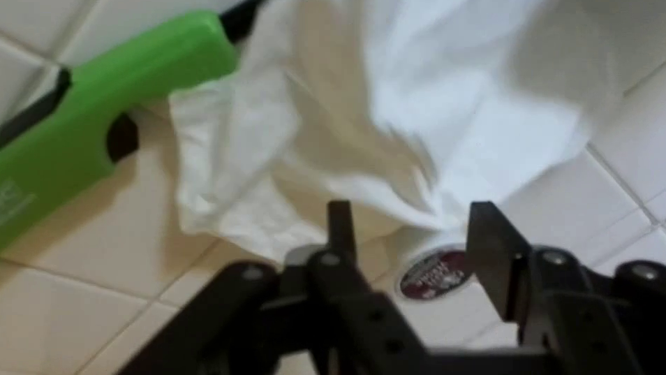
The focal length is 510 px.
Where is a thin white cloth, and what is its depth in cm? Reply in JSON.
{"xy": [419, 86], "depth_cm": 18.2}
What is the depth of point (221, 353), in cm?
9.5
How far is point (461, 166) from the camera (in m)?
0.208
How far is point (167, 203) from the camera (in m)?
0.240
